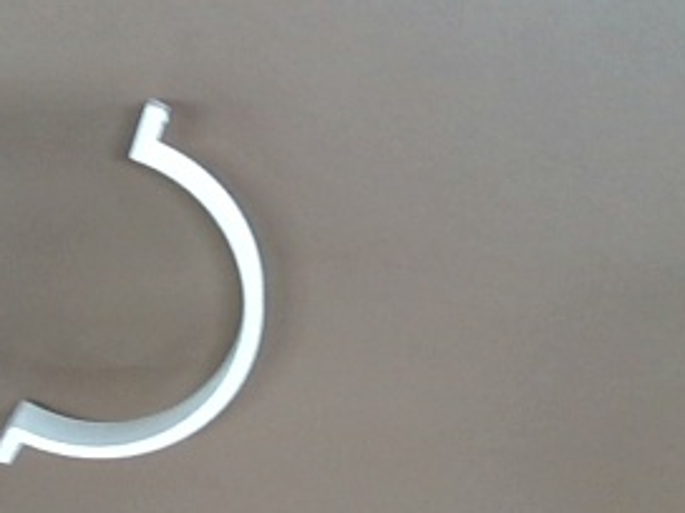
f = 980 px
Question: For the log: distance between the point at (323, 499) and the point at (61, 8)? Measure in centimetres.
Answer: 27.2

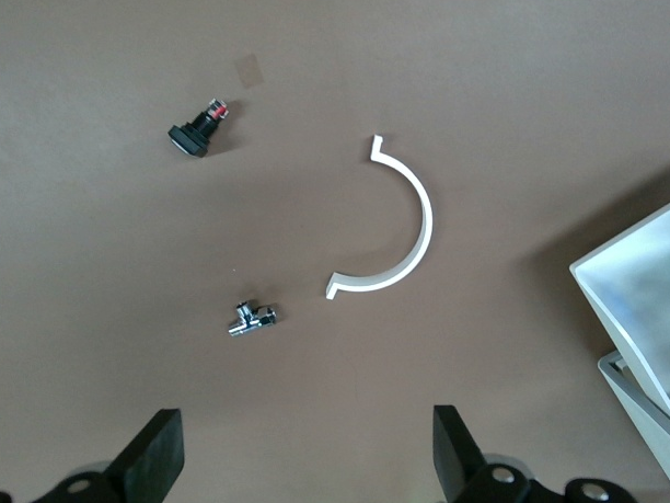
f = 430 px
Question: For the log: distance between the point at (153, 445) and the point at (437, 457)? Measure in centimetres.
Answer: 9.1

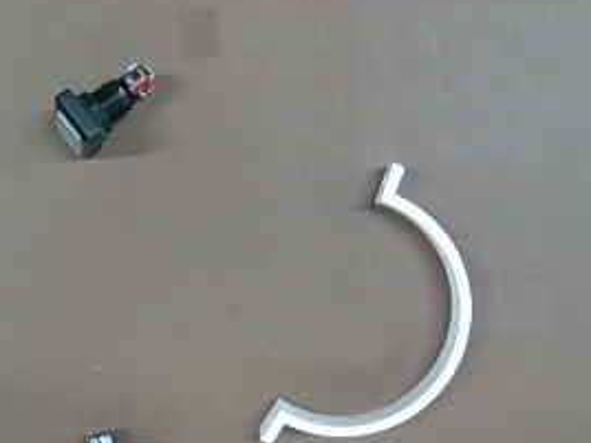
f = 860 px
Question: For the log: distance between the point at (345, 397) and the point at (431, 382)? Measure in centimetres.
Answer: 5.6

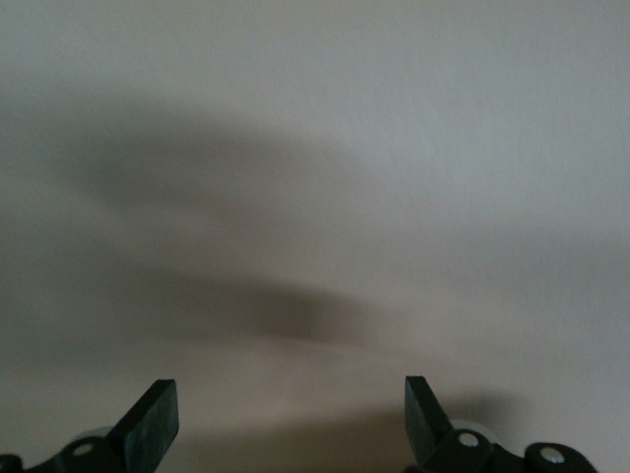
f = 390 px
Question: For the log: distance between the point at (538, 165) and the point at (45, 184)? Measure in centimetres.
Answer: 23.8

